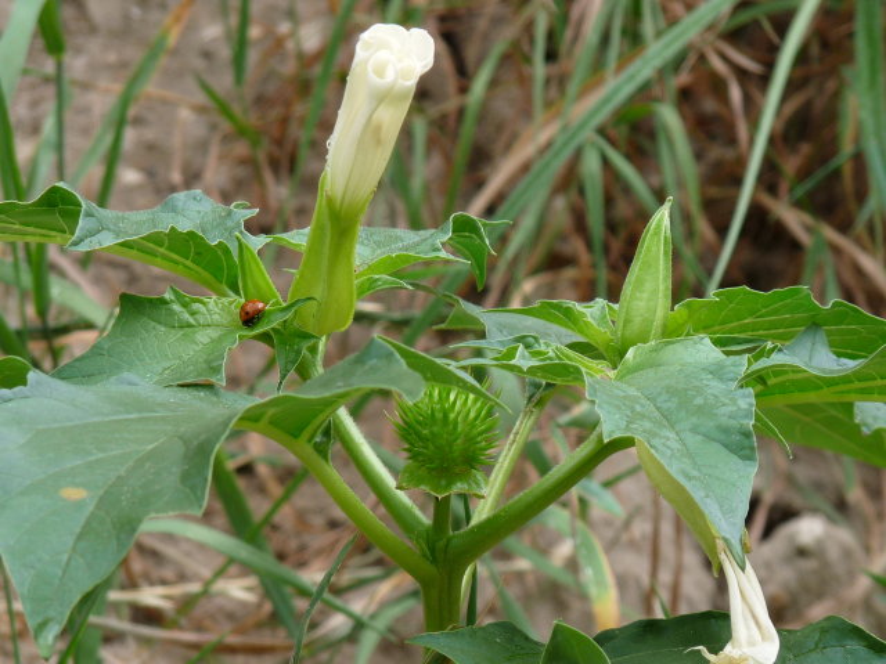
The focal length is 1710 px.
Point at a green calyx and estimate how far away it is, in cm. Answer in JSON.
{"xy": [327, 269], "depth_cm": 36.7}
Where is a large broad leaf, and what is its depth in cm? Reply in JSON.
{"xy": [170, 340], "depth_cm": 36.5}
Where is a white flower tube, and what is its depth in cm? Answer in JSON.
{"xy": [356, 168], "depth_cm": 36.2}
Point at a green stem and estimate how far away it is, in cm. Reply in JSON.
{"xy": [350, 504], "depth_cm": 36.0}
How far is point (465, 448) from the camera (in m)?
0.38
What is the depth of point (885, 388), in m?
0.36
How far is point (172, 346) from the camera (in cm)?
36.4
